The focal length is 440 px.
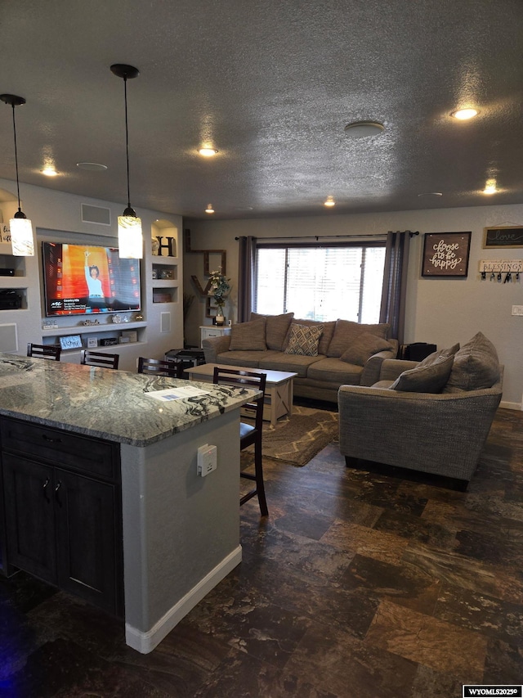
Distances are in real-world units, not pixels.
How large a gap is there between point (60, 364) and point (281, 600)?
2.18m

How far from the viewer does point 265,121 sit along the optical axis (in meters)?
2.78

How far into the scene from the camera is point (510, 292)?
5.57m

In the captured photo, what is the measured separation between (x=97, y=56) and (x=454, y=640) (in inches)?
119

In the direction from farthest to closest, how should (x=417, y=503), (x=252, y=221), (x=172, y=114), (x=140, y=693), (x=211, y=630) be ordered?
1. (x=252, y=221)
2. (x=417, y=503)
3. (x=172, y=114)
4. (x=211, y=630)
5. (x=140, y=693)

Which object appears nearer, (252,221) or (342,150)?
(342,150)

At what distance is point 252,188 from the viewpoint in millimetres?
4898

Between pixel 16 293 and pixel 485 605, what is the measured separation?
5.21 meters

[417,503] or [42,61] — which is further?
[417,503]

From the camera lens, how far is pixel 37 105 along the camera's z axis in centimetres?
259

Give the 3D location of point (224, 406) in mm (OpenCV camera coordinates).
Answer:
(-177, 272, 2111)

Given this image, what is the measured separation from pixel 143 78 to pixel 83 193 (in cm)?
374

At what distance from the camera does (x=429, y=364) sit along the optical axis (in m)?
3.84

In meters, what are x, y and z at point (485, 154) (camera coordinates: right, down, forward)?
(1.69, -1.47, 3.36)

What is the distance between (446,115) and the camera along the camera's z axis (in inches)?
103

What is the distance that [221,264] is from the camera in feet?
25.6

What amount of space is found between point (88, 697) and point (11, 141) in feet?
11.5

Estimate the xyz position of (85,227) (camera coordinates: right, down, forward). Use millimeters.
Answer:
(-2292, -1574, 5781)

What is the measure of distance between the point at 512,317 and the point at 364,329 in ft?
5.99

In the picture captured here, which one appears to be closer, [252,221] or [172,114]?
[172,114]

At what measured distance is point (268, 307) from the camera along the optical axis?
7.46 m

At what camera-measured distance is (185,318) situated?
8.29 m

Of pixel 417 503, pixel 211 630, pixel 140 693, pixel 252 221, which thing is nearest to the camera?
pixel 140 693
